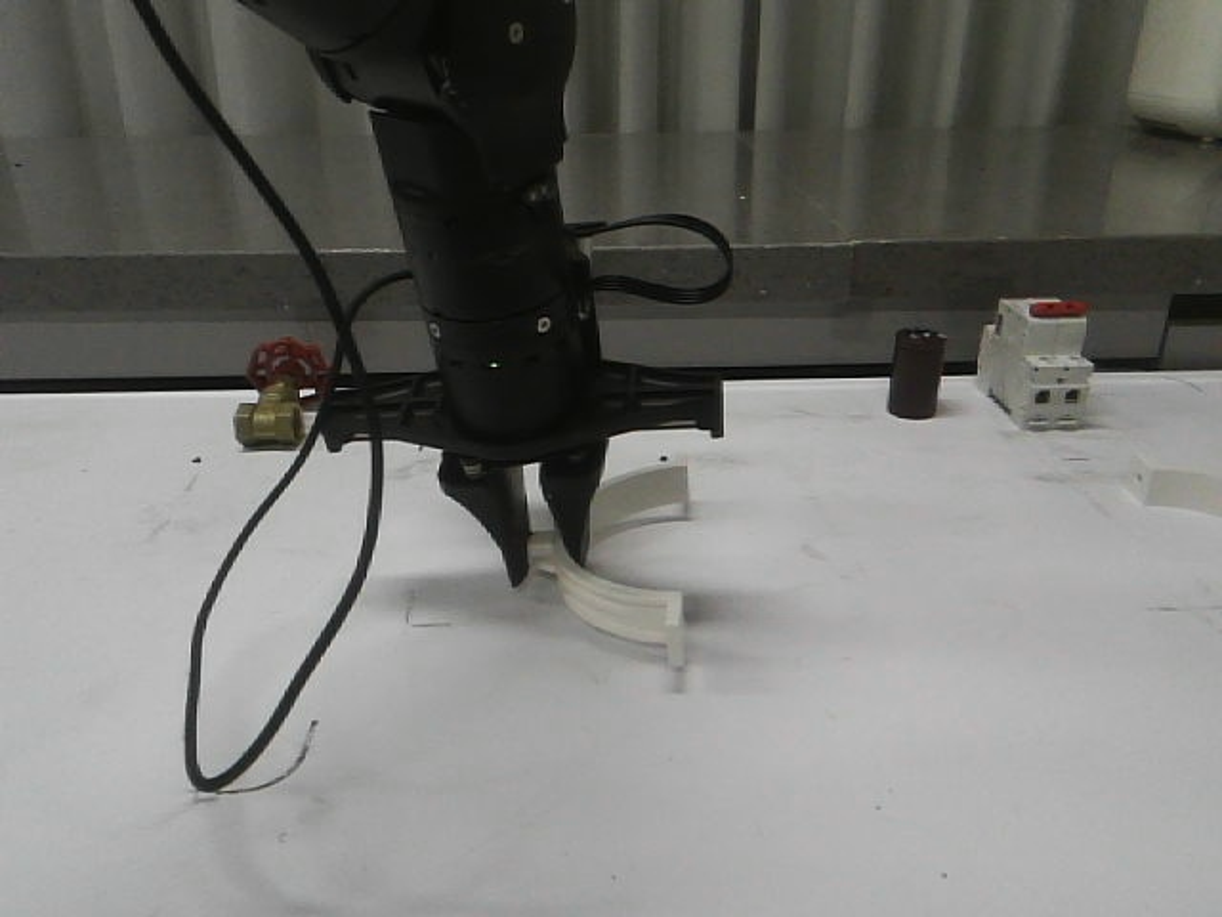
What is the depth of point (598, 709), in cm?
35.3
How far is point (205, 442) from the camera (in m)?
0.582
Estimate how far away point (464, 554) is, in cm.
45.6
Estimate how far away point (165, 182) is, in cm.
123.8
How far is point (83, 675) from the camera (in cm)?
37.4
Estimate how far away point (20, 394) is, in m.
0.653
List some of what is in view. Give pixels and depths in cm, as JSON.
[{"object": "white object on countertop", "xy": [1177, 81], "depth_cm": 101.3}]
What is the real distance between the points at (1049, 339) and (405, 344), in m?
0.416
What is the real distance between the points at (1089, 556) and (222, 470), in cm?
46.5
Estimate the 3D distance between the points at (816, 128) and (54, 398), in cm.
100.5
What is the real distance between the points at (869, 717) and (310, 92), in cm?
119.1
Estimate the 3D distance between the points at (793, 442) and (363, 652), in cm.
29.5
